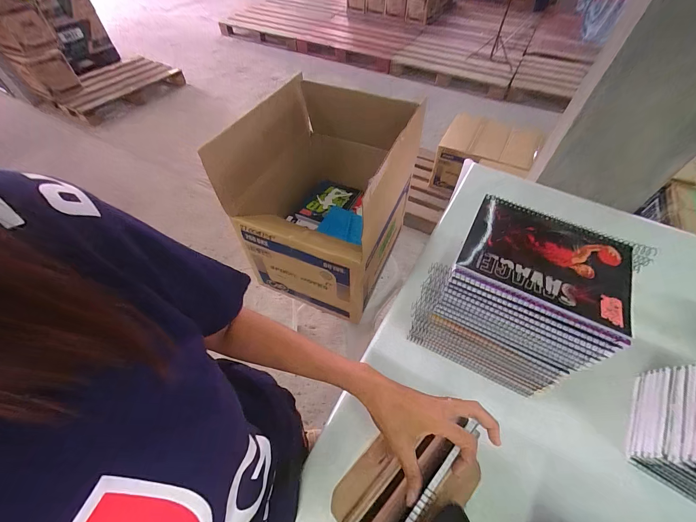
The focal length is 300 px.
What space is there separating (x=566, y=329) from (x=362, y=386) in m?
0.249

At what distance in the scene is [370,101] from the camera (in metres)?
0.730

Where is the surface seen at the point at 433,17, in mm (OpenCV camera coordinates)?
(628, -1778, 2172)

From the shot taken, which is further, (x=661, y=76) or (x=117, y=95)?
(x=117, y=95)

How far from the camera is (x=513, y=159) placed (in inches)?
55.77

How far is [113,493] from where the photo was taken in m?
0.171

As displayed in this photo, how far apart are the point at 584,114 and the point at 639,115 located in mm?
102

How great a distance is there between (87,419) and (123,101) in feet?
8.262

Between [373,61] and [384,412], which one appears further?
[373,61]

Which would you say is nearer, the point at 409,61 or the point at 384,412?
the point at 384,412

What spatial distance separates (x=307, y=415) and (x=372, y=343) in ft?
2.691

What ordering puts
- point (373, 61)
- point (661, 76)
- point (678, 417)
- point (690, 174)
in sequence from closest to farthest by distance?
point (678, 417) → point (661, 76) → point (690, 174) → point (373, 61)

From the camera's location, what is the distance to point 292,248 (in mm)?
654

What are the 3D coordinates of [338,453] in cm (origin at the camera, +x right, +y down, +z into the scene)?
(-1.5, 28.7, 44.4)

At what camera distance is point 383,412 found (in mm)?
348

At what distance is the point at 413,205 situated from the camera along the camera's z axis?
1.729 meters

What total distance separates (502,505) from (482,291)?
1.001ft

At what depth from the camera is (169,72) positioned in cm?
209.3

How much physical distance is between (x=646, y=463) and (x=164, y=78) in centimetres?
286.5

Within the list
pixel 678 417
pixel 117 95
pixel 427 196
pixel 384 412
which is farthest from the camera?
pixel 117 95

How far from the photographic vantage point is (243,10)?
6.894 ft

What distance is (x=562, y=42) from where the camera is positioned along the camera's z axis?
80.41 inches

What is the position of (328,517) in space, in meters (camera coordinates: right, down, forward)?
(-0.027, 0.348, 0.404)
